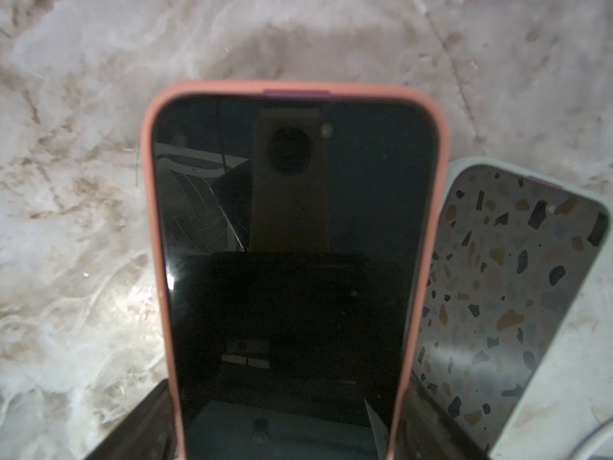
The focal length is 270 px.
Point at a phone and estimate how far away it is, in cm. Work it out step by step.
Pixel: (295, 175)
Endpoints: (157, 280), (426, 279)
Apparent span = √((426 − 157)² + (280 − 279)²) = 269 px
Real span ≈ 7.6 cm
Distance = focal length × real span ÷ apparent span = 270 × 7.6 ÷ 269 = 7.6 cm
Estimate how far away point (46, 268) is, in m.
0.110
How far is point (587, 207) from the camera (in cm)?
10.3
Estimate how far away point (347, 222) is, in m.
0.073
